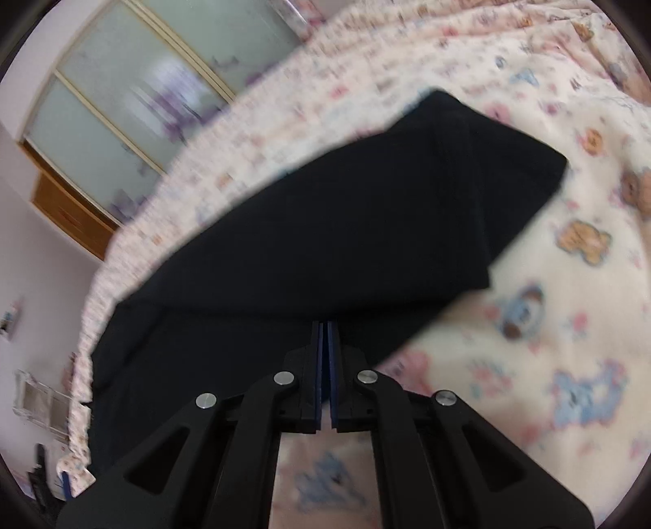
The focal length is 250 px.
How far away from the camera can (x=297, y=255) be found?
6.18 inches

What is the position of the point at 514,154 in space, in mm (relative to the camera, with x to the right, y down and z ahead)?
(125, -72, 117)

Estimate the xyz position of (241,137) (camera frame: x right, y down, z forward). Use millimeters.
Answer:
(-205, -311, 534)

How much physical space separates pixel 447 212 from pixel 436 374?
8.5 centimetres

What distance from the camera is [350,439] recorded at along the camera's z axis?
0.103 meters

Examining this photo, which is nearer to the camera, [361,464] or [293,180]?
[361,464]

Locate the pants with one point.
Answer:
(346, 228)

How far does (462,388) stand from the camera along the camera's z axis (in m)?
0.088

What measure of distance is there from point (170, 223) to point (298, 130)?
0.354 metres

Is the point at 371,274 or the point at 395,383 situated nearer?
the point at 395,383

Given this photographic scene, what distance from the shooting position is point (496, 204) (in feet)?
0.380

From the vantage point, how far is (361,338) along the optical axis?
0.415 feet

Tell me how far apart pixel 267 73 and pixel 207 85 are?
1.620 ft

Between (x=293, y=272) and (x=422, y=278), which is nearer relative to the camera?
(x=422, y=278)

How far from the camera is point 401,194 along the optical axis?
14.0 cm

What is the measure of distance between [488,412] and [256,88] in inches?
43.68

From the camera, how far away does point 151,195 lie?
1.851 meters

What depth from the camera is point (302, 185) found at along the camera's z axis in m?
0.187
